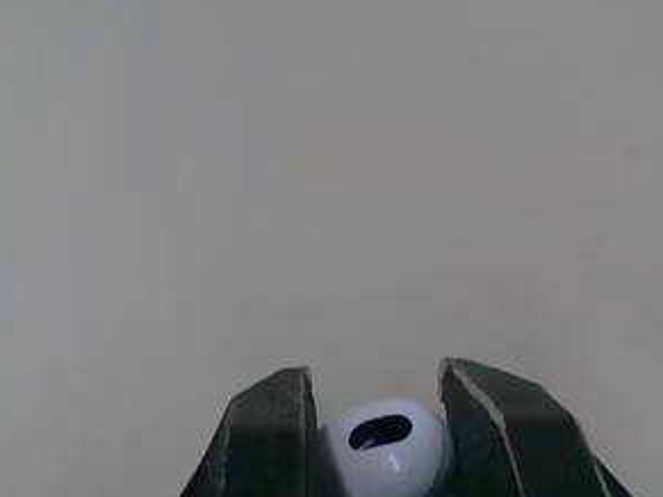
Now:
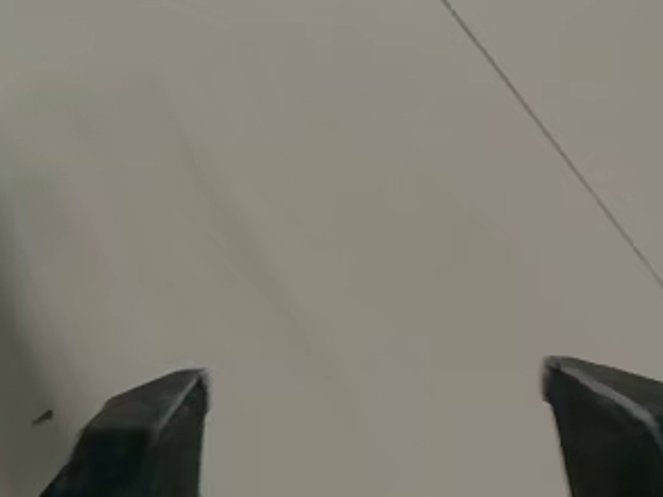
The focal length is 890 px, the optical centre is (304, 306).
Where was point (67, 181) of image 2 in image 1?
out of view
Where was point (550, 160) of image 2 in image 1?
out of view
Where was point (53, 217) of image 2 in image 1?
out of view
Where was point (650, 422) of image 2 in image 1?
on the gripper
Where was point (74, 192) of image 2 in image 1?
out of view
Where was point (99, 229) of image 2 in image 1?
out of view
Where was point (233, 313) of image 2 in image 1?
out of view
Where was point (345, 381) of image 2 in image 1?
out of view
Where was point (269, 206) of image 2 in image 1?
out of view
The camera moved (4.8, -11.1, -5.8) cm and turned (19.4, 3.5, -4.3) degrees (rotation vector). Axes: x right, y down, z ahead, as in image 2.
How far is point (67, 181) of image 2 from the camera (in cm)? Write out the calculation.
In image 1: out of view, so can't triangulate
Depth ≈ 30.5 cm
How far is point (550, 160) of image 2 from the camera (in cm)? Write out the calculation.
In image 1: out of view, so can't triangulate
Depth ≈ 36.0 cm
